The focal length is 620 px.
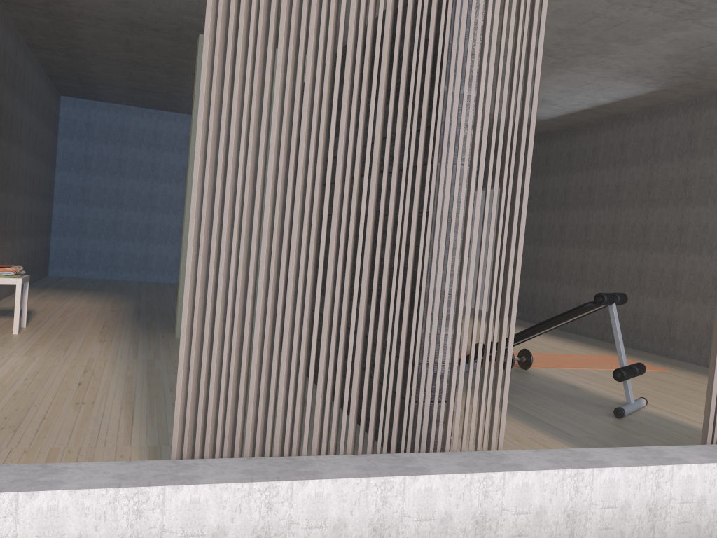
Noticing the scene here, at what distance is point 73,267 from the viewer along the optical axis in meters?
9.72

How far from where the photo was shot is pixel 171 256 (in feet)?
33.4

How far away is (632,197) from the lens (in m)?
7.31

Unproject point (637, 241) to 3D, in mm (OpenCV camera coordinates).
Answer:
(3230, -320, 7188)

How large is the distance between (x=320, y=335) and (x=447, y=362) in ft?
6.46

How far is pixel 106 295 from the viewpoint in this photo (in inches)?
302

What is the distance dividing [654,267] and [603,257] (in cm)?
83

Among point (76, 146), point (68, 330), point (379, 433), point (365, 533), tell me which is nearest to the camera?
point (365, 533)

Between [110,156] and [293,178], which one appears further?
[110,156]

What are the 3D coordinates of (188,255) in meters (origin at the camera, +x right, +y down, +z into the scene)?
(-0.48, -0.04, 1.76)

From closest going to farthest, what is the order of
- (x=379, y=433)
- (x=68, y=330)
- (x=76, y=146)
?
1. (x=379, y=433)
2. (x=68, y=330)
3. (x=76, y=146)

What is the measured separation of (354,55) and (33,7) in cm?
495

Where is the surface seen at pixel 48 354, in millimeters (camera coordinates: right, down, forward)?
(-2060, 570, 4128)

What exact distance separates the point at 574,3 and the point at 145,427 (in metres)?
3.97

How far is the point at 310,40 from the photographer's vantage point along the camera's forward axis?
6.01 feet

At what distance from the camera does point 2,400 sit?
3039 millimetres

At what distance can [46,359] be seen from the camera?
400cm

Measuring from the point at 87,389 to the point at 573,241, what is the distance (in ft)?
21.7

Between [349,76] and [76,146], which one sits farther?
[76,146]

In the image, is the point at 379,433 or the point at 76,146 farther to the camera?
the point at 76,146

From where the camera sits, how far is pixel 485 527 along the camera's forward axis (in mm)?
1898

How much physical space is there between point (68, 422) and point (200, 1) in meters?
3.65

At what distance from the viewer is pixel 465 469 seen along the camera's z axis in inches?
74.6
